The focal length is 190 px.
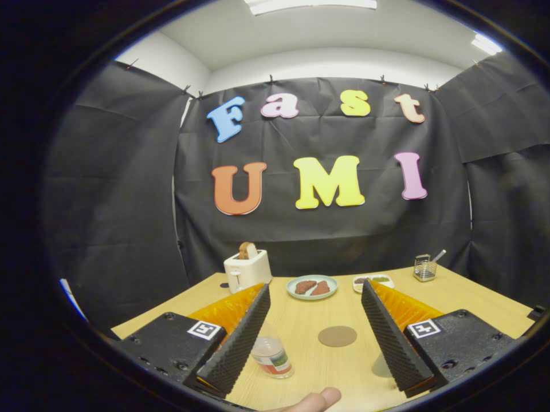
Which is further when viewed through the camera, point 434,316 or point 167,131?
point 167,131

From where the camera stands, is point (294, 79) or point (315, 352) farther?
point (294, 79)

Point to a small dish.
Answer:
(384,280)

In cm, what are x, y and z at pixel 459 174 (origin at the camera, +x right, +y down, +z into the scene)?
(108.9, -24.9, 71.0)

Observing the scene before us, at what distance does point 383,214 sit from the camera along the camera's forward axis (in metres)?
0.814

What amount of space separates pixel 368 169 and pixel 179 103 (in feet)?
4.250

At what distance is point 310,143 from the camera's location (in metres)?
0.944

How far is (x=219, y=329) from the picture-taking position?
0.225 feet

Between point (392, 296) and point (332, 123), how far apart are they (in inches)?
41.65

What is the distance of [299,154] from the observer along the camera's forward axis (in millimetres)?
948

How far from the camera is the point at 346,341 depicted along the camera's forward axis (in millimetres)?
292

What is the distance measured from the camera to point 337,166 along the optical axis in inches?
35.38

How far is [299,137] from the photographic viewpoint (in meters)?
0.956

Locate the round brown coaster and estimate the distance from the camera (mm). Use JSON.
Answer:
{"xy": [337, 336], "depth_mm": 322}

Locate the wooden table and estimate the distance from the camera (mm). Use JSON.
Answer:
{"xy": [458, 297], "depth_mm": 298}

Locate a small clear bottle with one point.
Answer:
(272, 356)

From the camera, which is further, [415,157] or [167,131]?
[167,131]

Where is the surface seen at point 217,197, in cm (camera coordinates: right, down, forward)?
(-31.4, -5.6, 99.6)

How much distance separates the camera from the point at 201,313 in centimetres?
8.9

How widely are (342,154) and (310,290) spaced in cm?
76.2

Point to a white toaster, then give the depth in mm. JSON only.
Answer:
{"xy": [247, 269], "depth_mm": 613}

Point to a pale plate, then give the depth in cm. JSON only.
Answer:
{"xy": [312, 287], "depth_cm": 62.7}

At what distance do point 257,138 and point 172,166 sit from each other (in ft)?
1.765
